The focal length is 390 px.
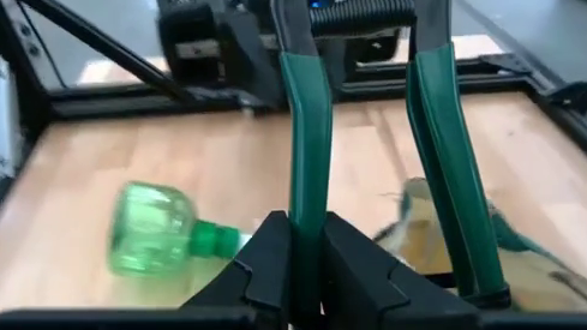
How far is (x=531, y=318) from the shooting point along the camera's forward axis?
37mm

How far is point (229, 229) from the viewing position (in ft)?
1.212

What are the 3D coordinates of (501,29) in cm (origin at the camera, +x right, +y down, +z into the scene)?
(144.8, -95.0, 280.3)

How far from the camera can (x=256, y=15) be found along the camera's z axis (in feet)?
0.923

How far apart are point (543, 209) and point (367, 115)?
0.239 meters

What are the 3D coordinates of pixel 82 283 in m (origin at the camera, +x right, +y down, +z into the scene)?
(-0.205, 0.115, 0.364)

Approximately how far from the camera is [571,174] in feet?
1.554

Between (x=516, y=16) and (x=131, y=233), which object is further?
(x=516, y=16)

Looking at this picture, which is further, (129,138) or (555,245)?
(129,138)

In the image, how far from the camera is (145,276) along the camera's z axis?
1.219 feet

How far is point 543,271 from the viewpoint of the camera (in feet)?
0.805

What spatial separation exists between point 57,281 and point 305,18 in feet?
1.262

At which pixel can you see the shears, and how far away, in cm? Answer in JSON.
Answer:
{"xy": [310, 130], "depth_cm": 9.8}

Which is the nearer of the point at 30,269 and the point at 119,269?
the point at 119,269

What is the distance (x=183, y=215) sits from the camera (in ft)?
1.126

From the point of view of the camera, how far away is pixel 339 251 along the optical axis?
8.2 cm

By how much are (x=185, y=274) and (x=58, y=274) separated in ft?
0.423

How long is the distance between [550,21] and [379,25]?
11.332 feet
